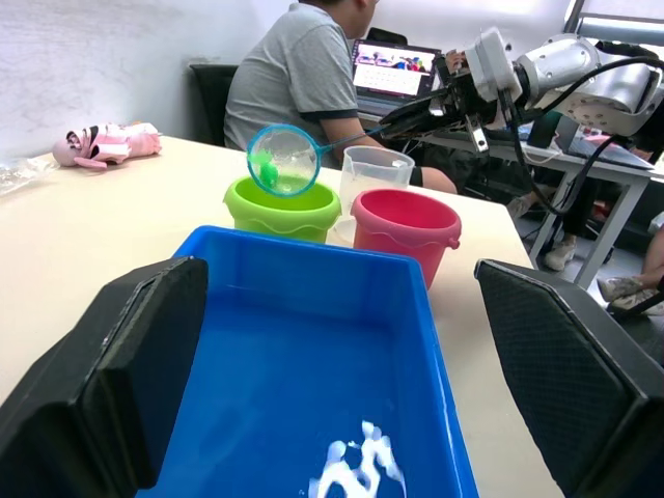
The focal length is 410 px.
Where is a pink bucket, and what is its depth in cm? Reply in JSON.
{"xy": [384, 228], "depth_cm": 37.6}
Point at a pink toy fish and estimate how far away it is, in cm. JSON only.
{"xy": [100, 145], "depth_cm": 64.4}
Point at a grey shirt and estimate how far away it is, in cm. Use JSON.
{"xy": [294, 80], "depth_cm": 96.1}
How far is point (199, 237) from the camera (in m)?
0.330
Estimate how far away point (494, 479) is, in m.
0.250
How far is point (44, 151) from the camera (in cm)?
68.8
